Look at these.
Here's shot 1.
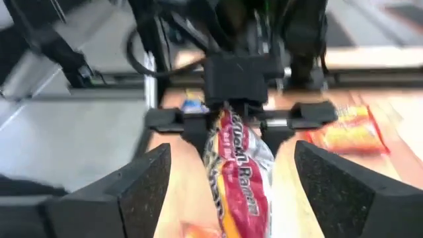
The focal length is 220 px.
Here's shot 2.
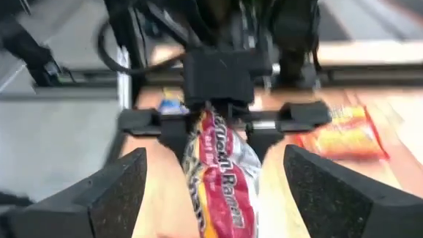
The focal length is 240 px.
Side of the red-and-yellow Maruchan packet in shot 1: right.
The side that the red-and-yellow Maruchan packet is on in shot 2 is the right.
